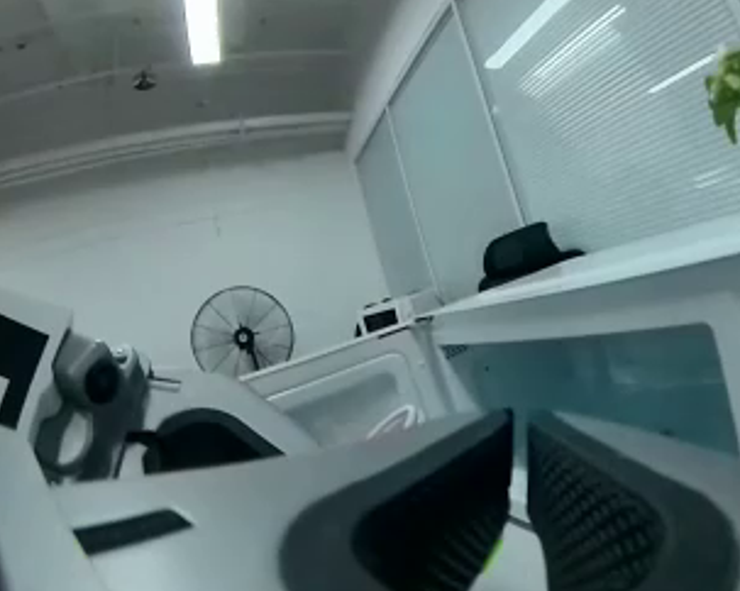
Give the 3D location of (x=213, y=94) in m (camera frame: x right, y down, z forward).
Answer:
(-1.559, -1.736, 3.258)

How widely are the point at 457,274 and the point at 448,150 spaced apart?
0.713 m

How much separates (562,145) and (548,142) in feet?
0.257

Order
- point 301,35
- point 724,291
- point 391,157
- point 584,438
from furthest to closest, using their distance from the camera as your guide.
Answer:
1. point 301,35
2. point 391,157
3. point 724,291
4. point 584,438

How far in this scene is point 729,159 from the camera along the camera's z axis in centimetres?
57.0

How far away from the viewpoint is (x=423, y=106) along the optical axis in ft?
6.436

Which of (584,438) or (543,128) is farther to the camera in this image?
(543,128)

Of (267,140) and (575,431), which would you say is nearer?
(575,431)

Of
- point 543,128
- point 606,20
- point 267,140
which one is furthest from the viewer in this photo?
point 267,140

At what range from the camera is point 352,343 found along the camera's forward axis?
1.271ft

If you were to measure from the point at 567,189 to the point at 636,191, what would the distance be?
0.292 m

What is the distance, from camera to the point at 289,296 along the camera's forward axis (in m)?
3.340

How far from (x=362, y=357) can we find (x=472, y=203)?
1.553 m

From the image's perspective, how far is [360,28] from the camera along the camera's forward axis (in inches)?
100.15

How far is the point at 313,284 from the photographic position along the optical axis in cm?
336.2

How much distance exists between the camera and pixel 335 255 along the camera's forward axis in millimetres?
3388

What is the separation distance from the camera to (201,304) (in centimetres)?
329.5

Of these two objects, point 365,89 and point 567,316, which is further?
point 365,89

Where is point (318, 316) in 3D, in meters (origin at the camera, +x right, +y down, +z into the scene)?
(-0.434, 0.177, 3.341)

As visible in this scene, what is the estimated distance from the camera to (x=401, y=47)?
2.000m

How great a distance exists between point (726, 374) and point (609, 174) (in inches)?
43.10

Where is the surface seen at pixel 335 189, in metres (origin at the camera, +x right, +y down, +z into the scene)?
(-0.343, -0.952, 3.437)

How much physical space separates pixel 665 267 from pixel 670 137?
0.965m
